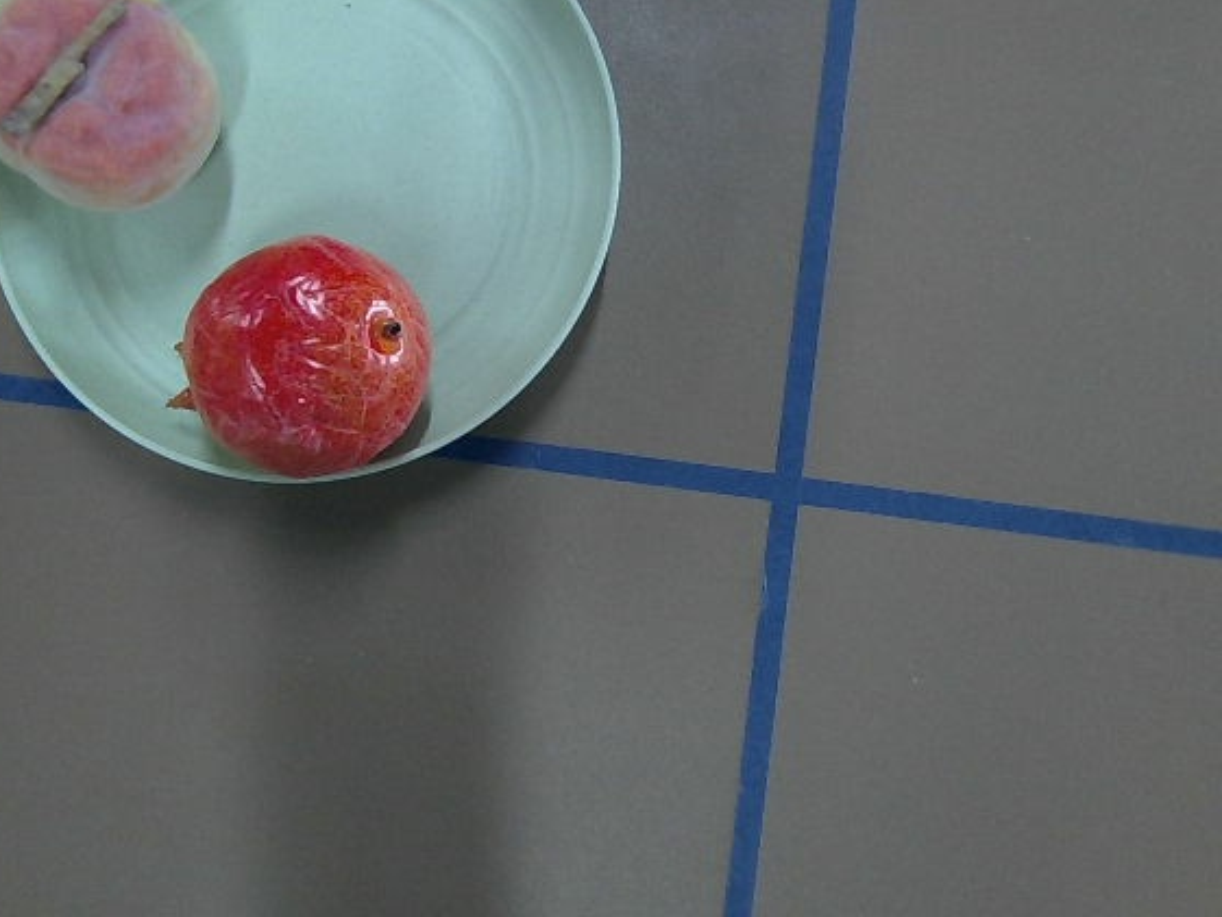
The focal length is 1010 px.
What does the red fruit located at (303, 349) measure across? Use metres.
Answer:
roughly 0.077 metres
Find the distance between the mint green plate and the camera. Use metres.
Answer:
roughly 0.388 metres
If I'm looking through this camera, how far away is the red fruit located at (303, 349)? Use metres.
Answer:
roughly 0.309 metres
